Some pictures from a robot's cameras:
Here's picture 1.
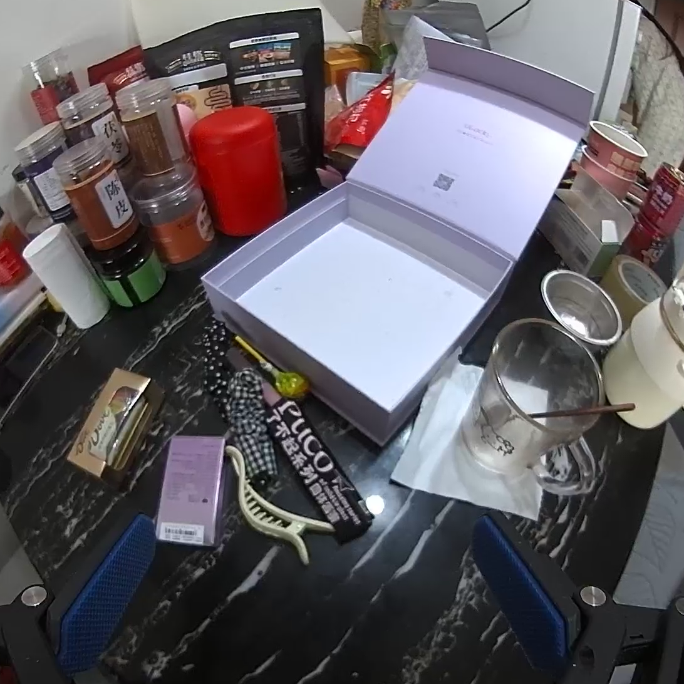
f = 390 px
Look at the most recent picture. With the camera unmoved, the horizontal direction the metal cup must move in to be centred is left.
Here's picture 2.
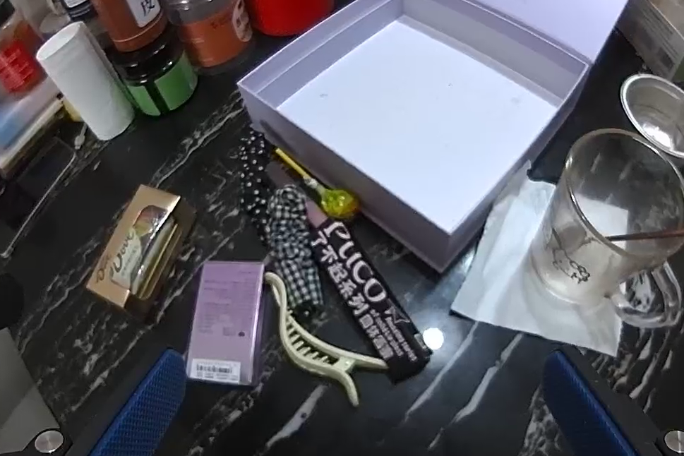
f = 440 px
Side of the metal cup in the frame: right.
